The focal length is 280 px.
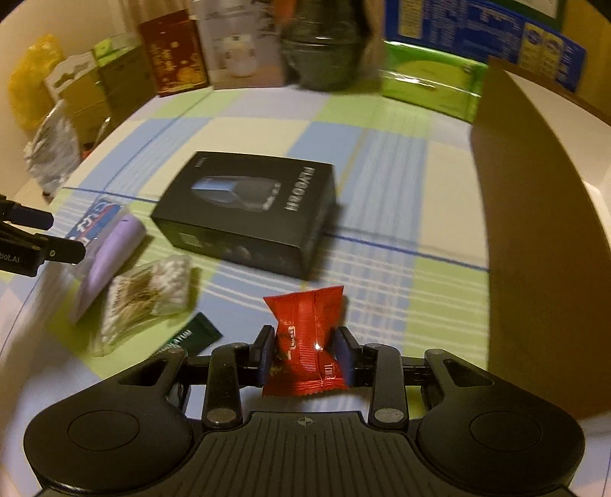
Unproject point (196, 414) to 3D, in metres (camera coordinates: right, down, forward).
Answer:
(-0.064, 0.089, 0.146)

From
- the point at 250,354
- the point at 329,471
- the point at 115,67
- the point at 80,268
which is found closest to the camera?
the point at 329,471

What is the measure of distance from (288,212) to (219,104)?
32.3 cm

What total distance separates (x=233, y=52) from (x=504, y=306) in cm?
48.6

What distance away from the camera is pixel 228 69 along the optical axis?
38.6 centimetres

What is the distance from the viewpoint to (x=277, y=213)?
0.185m

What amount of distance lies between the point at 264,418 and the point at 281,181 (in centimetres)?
17.0

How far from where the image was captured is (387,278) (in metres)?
0.201

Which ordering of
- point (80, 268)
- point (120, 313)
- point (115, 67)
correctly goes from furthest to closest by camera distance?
point (115, 67), point (80, 268), point (120, 313)

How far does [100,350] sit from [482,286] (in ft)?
0.983

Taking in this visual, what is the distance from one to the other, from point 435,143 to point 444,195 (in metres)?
0.095

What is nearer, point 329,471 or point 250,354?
point 329,471

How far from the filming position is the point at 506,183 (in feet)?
0.582

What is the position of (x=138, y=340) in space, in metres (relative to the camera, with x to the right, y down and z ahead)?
(-0.122, 0.055, 0.182)

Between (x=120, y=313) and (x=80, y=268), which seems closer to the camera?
(x=120, y=313)

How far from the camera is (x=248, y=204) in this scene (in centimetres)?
19.0

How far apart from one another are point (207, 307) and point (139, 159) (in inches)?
10.29

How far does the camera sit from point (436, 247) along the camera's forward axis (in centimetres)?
21.2

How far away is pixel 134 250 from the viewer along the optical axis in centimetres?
23.2

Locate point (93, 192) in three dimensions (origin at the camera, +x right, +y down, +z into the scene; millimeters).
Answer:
(-279, -96, 296)

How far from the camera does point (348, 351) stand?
10.5 cm

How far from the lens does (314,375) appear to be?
127 mm

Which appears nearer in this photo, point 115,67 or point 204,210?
point 204,210
